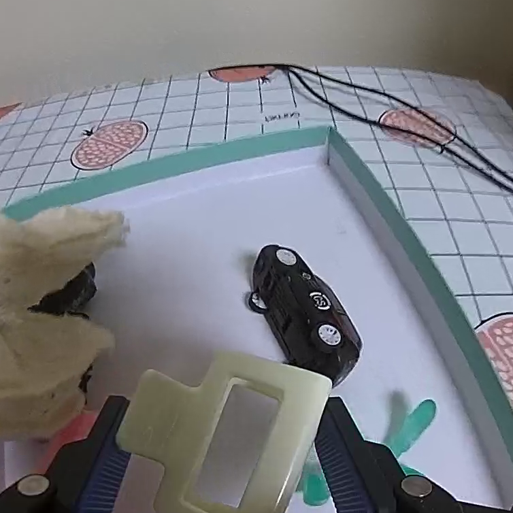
the black toy car at (312,326) grasp width	3.4 centimetres
the black toy car at (312,326) camera distance	17.0 centimetres
